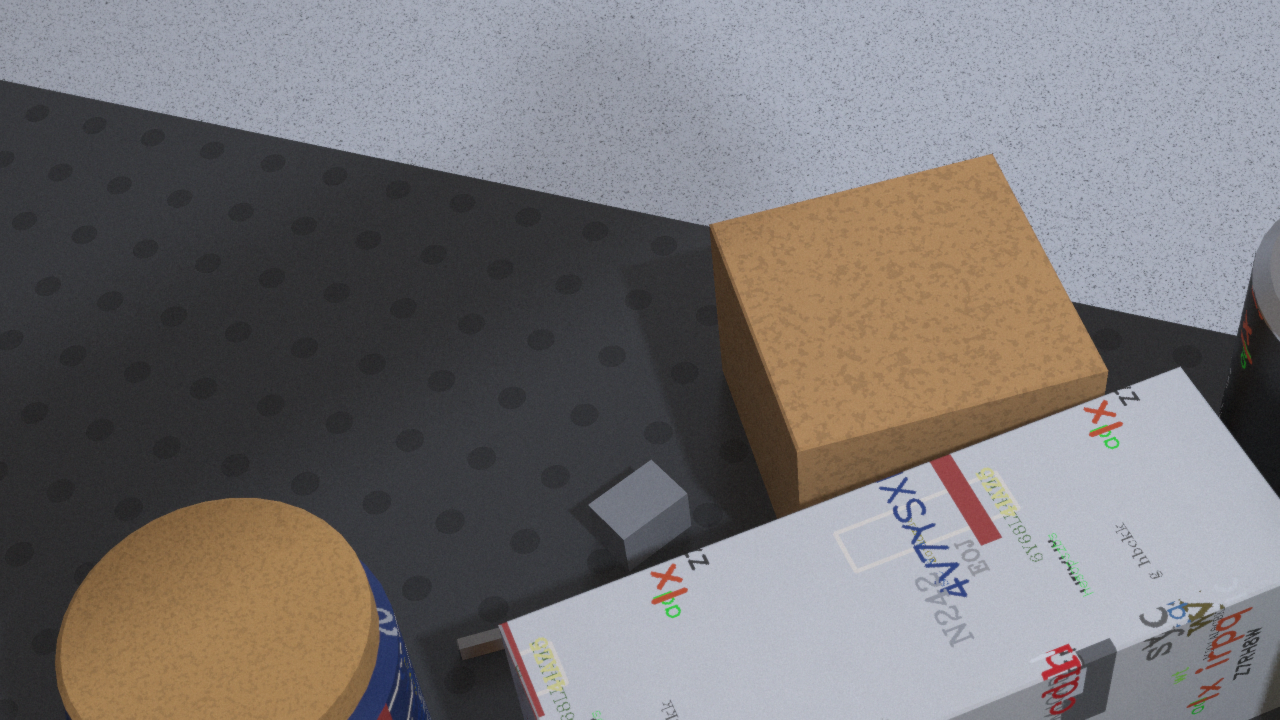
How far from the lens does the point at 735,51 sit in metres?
1.79

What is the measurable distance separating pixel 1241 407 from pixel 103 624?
12.44 inches

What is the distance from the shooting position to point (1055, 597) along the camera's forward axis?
51.2 centimetres

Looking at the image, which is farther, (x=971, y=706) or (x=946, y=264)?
(x=946, y=264)

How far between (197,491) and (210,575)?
157 millimetres

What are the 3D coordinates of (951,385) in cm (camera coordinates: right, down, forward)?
(8.9, 0.7, 56.0)

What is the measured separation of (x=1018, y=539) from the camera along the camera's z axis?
524mm

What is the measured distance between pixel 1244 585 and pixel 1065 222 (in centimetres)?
114.5

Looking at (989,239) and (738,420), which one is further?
(738,420)

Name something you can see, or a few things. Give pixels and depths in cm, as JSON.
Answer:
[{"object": "box", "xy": [892, 329], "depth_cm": 57.5}]

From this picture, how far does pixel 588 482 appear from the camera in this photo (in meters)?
0.64

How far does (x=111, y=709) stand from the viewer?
1.573 ft

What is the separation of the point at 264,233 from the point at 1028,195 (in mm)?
1036

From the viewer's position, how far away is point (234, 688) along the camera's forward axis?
480 millimetres

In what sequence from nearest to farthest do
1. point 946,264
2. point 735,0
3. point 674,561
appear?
point 674,561
point 946,264
point 735,0

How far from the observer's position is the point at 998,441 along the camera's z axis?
21.44 inches

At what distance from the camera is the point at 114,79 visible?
1.84 m

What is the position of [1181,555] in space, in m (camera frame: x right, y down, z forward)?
(0.142, 0.051, 0.516)
